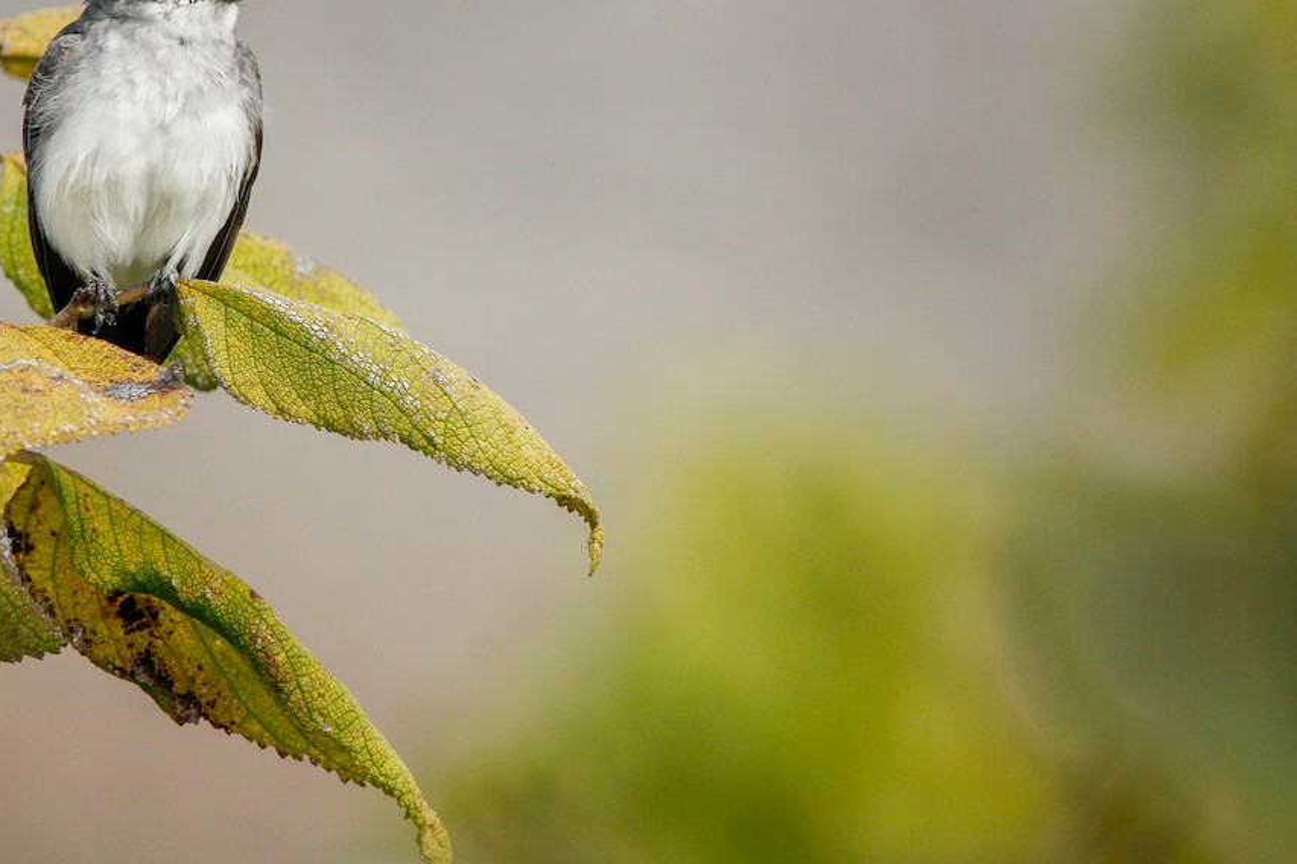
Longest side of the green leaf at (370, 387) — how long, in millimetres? 128 millimetres
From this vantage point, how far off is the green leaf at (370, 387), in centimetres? 63 centimetres
